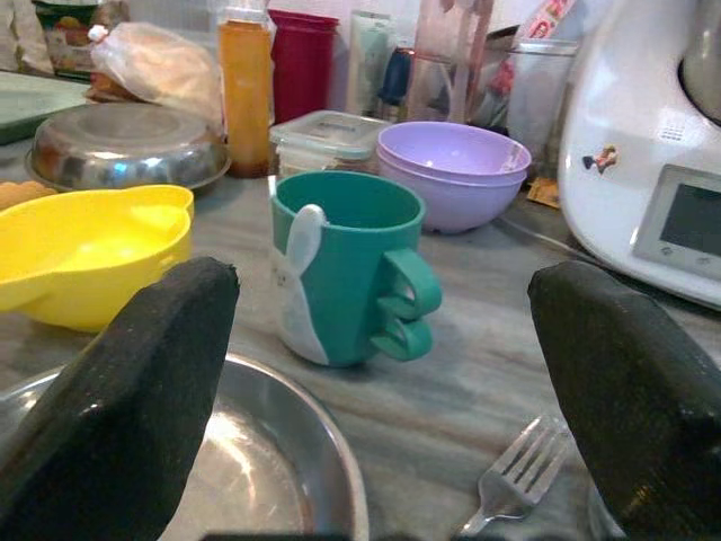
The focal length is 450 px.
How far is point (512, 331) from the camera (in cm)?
31.0
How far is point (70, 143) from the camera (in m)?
0.387
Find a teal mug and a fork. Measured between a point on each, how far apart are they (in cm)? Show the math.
Teal mug: pixel (344, 265), depth ≈ 21.0 cm
Fork: pixel (517, 466), depth ≈ 21.5 cm
Gap in the image plane ≈ 12.6 cm
Depth gap = 21.5 - 21.0 = 0.5 cm
Total distance = √(gap in the image plane² + depth gap²) = √(12.6² + 0.5²) = 12.6 cm
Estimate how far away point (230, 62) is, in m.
0.445
